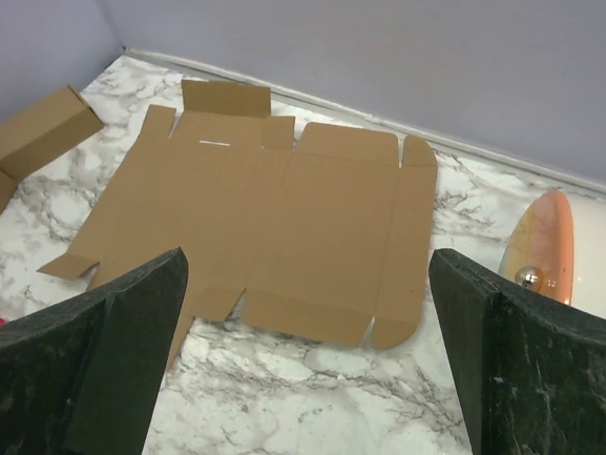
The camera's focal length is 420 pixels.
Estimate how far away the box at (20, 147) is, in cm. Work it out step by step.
Physical span ≈ 10.7 cm
Edge pixels: (0, 124), (39, 168)
Apparent span = sqrt((39 - 0)^2 + (168 - 124)^2) = 59 px
Depth = focal length * physical span / apparent span = 420 * 10.7 / 59 = 76.2 cm
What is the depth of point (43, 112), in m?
0.75
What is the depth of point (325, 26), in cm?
65.0
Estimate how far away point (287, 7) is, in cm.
65.5
